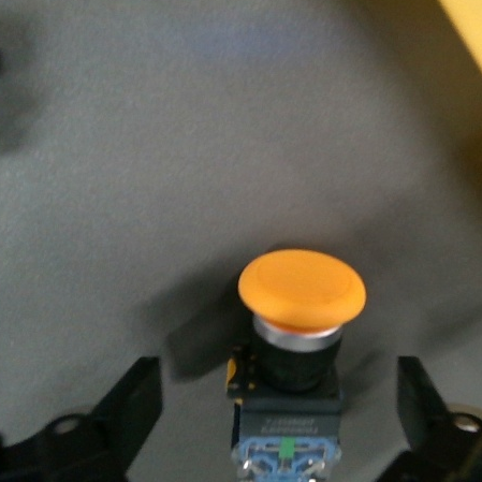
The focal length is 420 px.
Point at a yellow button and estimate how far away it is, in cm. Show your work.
Position in the image: (303, 291)
Opposite edges: (238, 290), (365, 290)
Span in the image = 365 - 238 = 127 px
Real span: about 3.5 cm
Distance = focal length * real span / span in the image = 420 * 3.5 / 127 = 11.6 cm
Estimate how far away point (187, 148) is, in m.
0.13
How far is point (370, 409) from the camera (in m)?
0.17
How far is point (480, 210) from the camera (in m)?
0.14
